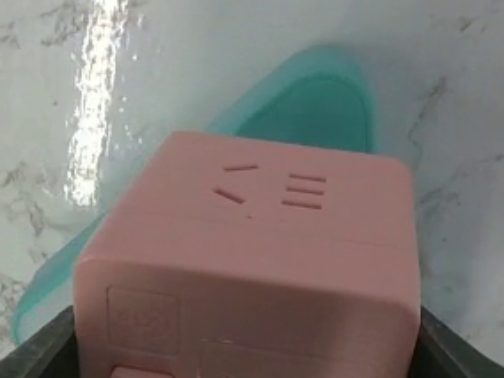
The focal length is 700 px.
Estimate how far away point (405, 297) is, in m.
0.113
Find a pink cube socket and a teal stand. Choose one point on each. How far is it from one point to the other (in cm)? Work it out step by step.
Pink cube socket: pixel (277, 245), depth ≈ 12.3 cm
Teal stand: pixel (311, 112), depth ≈ 20.4 cm
Offset across the image ≈ 3.9 cm
Depth offset = 20.4 − 12.3 = 8.1 cm
Total distance = √(offset across the image² + depth offset²) = √(3.9² + 8.1²) = 9.0 cm
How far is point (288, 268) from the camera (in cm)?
11.6
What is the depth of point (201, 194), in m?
0.138
